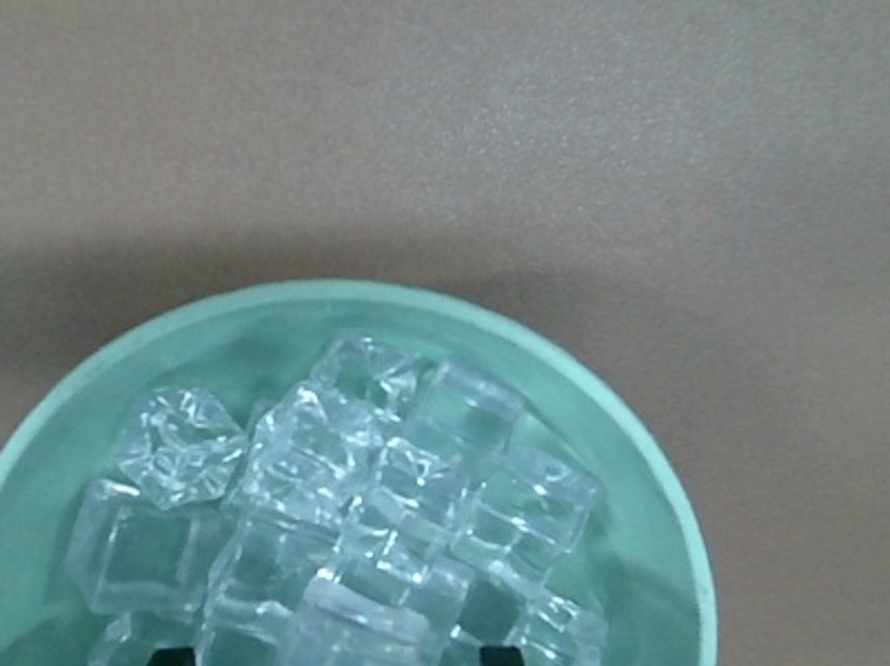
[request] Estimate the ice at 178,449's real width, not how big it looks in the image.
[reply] 2.4 cm
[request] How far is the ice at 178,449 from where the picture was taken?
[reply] 17.0 cm
